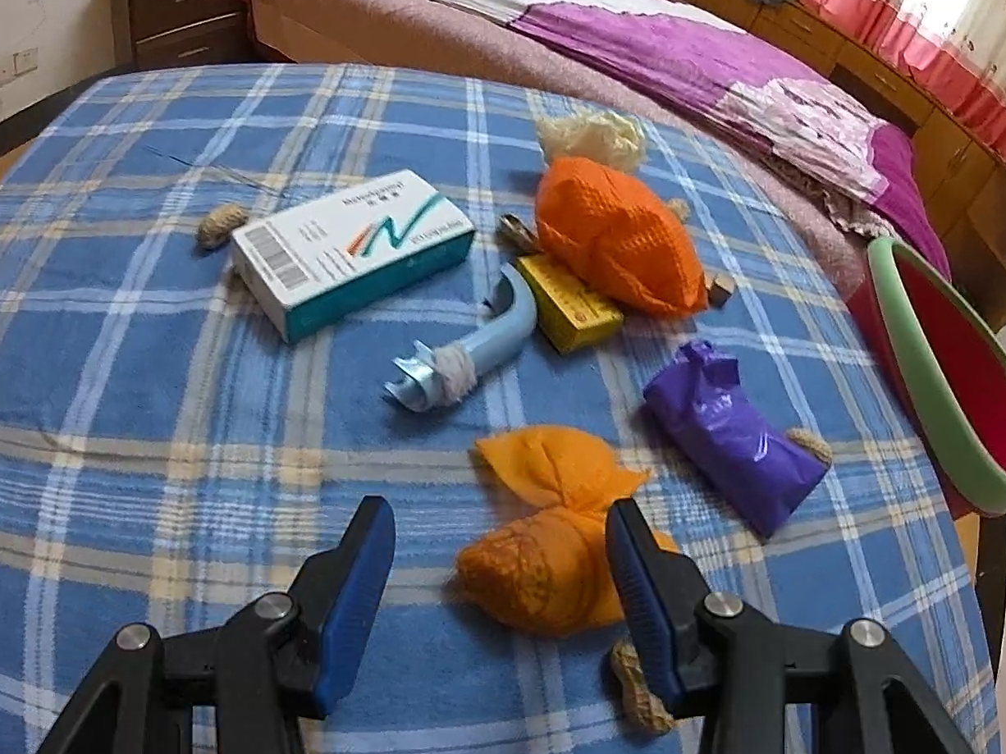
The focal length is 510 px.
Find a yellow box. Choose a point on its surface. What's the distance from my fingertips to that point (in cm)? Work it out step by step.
Where the fingertips would meet: at (505, 511), depth ≈ 13.1 cm
Yellow box: at (570, 305), depth ≈ 19.3 cm
Forward = object depth - fingertip depth = 19.3 - 13.1 = 6.2 cm
Right of the fingertips ≈ 2.5 cm
Down from the fingertips ≈ -6.3 cm
Distance = √(forward² + right² + down²) = √(6.2² + 2.5² + (-6.3)²) = 9.2 cm
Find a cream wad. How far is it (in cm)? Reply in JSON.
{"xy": [595, 137], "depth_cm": 24.7}
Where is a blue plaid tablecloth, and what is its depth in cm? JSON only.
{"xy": [102, 412], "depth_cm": 13.3}
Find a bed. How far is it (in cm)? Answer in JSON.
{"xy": [595, 18], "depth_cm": 79.4}
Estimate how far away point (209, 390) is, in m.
0.150
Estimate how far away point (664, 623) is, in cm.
7.5
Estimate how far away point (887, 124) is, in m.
1.318
